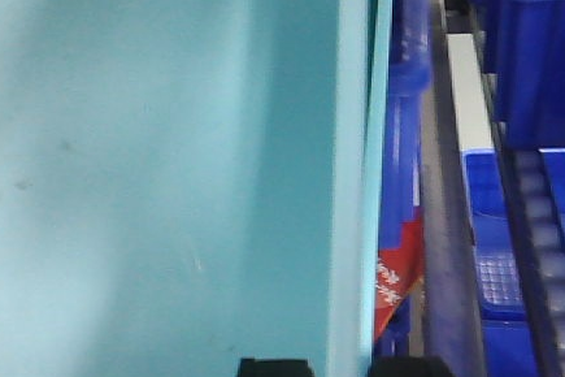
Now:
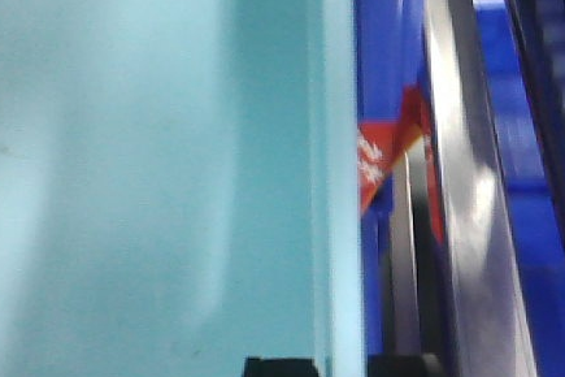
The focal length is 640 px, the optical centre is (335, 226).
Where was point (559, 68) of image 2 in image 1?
[531, 211]
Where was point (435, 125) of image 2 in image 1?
[425, 249]
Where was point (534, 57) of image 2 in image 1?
[513, 202]
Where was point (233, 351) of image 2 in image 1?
out of view
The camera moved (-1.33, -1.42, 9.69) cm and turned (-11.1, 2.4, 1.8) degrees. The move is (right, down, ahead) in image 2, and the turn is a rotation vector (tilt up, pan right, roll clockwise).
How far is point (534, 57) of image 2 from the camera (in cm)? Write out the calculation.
Match in image 1: (513, 202)
Lens distortion: small
With the camera's turn undone = (513, 202) rotated by (11.1, -2.4, -1.8) degrees = (486, 71)
Disparity in x = 486 - 534 = -48 px
Pixels from centre = 486 - 335 = 151 px
Depth = (focal length × move right - pixels from centre × move ahead) / disparity = (640 × (-1.33) - 151 × 9.69) / (-48) = (-851.2 - 1463.19) / (-48) = -2314.39 / (-48) = 48.2 cm
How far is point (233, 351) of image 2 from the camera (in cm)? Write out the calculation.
Match in image 1: out of view, so can't triangulate
Depth by eye ≈ 20.5 cm
